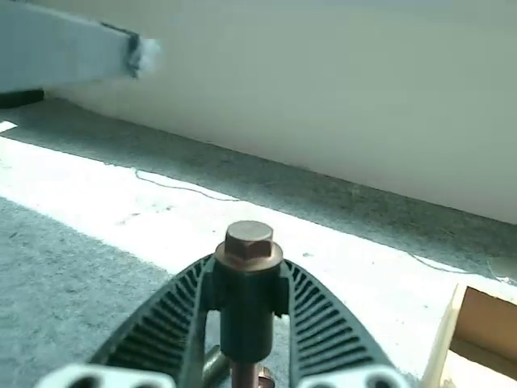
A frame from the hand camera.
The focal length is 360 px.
How wide is the bolt @ (x=248, y=240) where the fingers would close on it?
1.5 cm
How distant is the cardboard box @ (x=474, y=347) from the bolt @ (x=248, y=240)?
23.9 cm
